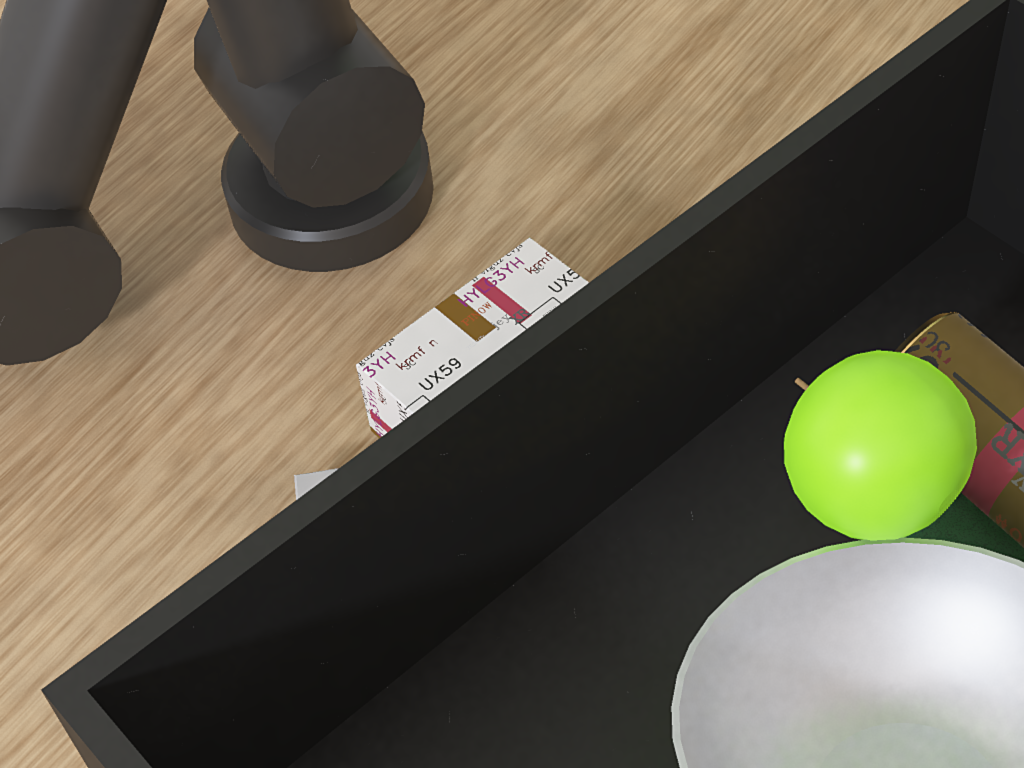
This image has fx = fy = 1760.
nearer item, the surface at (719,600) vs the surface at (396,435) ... the surface at (396,435)
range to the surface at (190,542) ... 940 millimetres
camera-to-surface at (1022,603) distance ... 735 millimetres
